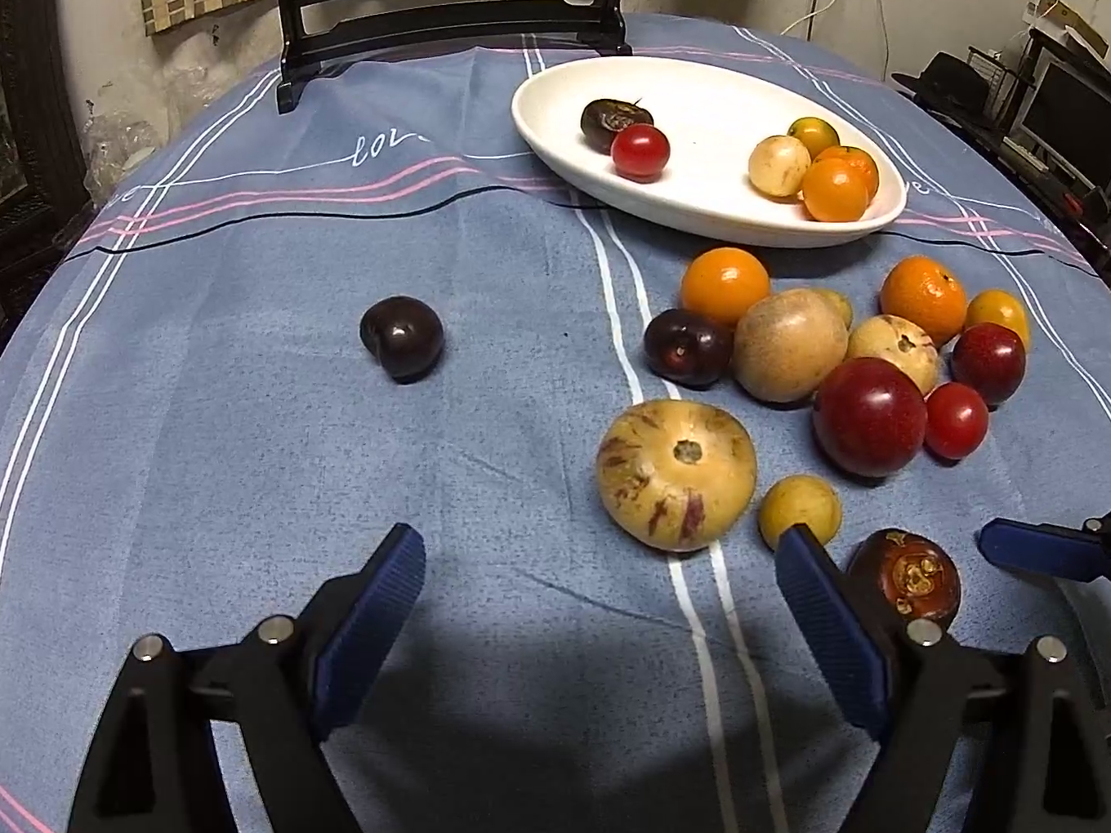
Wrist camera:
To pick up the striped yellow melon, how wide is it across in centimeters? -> ~4.5 centimeters
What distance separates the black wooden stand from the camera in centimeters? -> ~40.5 centimeters
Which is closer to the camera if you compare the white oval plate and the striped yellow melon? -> The striped yellow melon
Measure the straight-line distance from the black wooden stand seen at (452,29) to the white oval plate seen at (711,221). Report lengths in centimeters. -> ~41.0 centimeters
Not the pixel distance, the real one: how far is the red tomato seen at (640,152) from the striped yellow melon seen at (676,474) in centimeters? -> ~18.9 centimeters
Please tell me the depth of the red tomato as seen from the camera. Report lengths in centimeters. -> ~24.5 centimeters
